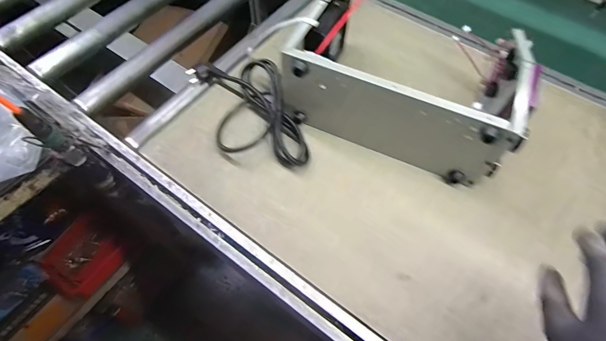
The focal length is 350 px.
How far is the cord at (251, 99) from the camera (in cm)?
64.8
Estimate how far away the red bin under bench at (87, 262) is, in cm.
86.5
